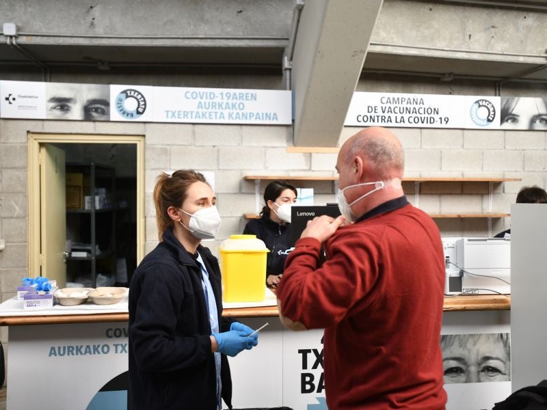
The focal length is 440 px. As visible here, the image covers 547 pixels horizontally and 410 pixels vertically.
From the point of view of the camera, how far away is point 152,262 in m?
1.37

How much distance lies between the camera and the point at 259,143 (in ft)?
12.8

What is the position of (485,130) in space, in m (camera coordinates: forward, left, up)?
(4.21, -2.01, 0.70)

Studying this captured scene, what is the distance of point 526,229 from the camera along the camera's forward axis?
207 centimetres

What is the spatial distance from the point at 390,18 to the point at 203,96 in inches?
72.1

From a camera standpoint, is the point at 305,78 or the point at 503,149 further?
the point at 503,149

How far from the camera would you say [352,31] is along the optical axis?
115 inches

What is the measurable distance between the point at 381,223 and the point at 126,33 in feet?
11.9

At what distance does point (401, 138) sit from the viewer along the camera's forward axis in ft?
13.4

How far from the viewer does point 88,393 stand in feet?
7.06

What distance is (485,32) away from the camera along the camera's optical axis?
414 cm

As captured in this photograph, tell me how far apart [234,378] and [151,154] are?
220 cm

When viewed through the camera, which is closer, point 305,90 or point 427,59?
point 305,90

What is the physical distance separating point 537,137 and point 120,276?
4.50 meters

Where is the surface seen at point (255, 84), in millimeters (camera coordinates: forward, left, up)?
(4441, 182, 1210)

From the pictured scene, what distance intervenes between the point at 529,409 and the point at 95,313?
1.82 metres

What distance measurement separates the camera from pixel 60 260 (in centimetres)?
410

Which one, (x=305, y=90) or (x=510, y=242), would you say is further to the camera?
(x=305, y=90)

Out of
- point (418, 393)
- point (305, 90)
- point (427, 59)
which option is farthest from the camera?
point (427, 59)

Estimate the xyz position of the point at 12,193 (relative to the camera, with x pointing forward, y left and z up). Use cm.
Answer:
(366, 216, 9)

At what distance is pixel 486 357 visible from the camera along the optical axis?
2353 millimetres

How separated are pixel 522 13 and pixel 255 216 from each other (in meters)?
3.22

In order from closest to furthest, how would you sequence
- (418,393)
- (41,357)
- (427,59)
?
1. (418,393)
2. (41,357)
3. (427,59)
